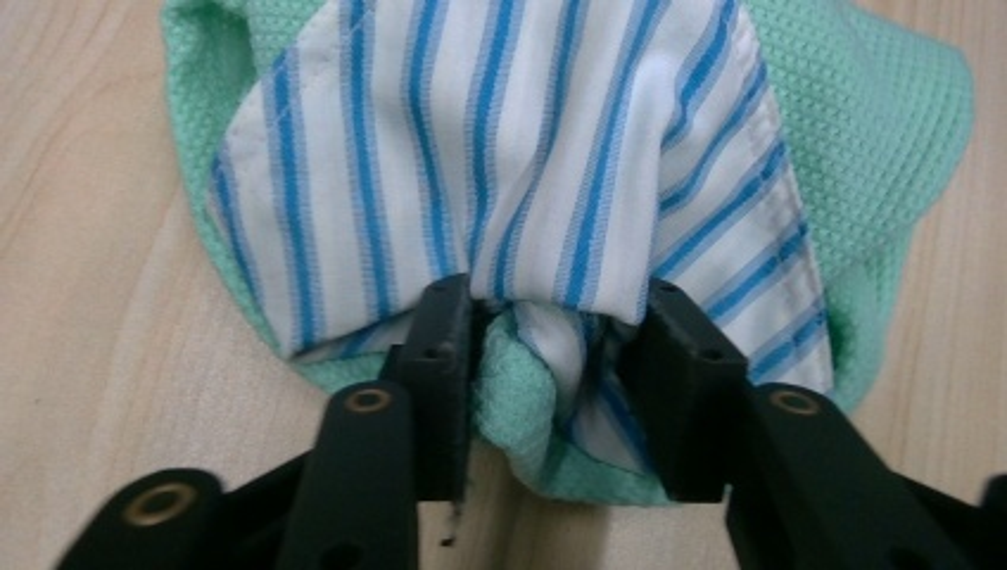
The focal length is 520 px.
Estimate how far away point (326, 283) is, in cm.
9.3
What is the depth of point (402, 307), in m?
0.093
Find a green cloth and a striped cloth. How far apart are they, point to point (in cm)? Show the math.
Green cloth: at (872, 86), depth: about 9.2 cm
Striped cloth: at (523, 143), depth: about 8.9 cm
Gap in the image plane: about 6.4 cm
Depth gap = 9.2 - 8.9 = 0.3 cm
Total distance = sqrt(gap in the image plane^2 + depth gap^2) = sqrt(6.4^2 + 0.3^2) = 6.4 cm
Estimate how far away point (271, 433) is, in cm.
10.7
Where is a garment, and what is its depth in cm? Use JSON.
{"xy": [533, 412], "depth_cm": 8.4}
